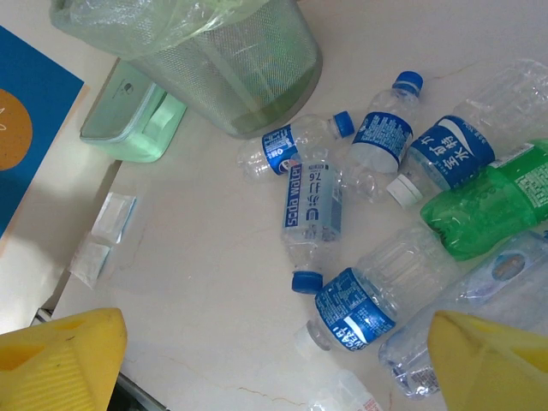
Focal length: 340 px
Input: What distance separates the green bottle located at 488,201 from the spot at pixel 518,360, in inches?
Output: 9.3 in
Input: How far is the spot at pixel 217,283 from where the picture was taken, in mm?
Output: 462 mm
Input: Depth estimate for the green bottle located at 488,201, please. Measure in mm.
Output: 264 mm
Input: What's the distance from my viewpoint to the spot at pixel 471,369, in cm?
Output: 7.5 cm
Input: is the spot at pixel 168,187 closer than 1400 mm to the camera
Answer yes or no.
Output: yes
